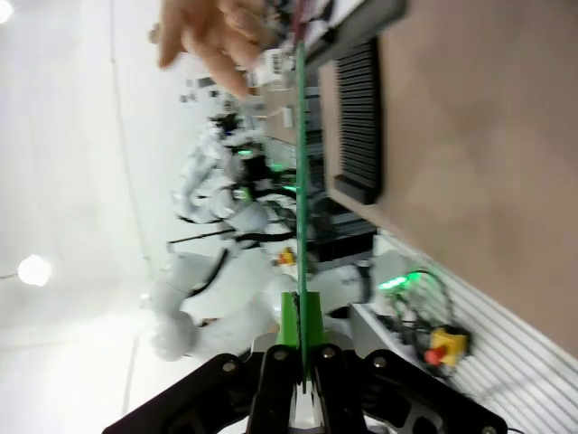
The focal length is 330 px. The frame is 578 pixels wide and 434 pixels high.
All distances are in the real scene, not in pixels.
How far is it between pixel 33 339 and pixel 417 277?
536.9 centimetres

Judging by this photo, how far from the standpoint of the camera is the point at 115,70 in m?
4.14

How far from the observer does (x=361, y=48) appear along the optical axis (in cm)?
58.8

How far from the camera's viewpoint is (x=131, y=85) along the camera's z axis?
430.5 cm

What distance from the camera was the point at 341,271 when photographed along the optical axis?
35.15 inches

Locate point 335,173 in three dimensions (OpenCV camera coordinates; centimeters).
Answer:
(12.4, -14.1, 88.6)

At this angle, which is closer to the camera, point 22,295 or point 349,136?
point 349,136

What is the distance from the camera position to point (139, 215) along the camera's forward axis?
4.94 m

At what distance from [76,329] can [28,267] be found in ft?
5.22

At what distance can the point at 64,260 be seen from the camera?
4614 millimetres

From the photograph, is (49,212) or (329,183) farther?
(49,212)

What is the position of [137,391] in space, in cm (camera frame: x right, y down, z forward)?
(-168.5, 183.5, 296.7)

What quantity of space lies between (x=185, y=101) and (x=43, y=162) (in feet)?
8.39

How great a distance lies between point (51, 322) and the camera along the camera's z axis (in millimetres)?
4052

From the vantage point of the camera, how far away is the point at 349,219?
7.574 feet

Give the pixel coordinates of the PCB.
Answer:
(298, 173)

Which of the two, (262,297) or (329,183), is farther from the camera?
(329,183)

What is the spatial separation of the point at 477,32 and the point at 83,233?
5.72 m
